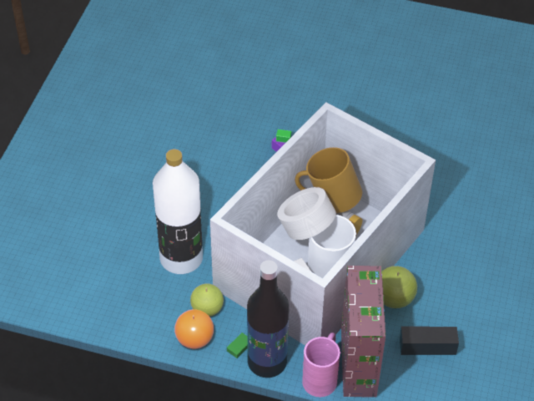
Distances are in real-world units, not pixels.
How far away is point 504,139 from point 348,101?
359mm

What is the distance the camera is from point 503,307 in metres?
2.483

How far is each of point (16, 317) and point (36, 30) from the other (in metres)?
1.853

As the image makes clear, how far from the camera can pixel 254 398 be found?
127.37 inches

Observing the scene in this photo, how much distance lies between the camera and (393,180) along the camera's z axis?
2538 mm

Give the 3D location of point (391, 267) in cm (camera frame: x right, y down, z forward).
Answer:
(24.5, 13.2, 245.5)

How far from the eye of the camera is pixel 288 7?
9.975ft

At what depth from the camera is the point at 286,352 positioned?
7.725 feet

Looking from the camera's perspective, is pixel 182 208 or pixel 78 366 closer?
pixel 182 208

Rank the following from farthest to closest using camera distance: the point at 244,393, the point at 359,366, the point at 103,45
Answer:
the point at 244,393 → the point at 103,45 → the point at 359,366

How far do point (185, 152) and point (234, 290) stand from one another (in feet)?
1.363

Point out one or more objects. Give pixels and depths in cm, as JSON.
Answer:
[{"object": "block", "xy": [238, 346], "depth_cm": 240.2}]

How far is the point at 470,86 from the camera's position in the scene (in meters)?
2.875

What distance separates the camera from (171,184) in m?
2.337

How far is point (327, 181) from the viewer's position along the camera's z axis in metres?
2.475

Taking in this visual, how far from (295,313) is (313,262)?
0.157 meters

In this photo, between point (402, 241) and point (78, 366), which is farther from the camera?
point (78, 366)

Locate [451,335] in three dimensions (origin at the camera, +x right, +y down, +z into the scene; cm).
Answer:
(35.3, 25.8, 239.1)
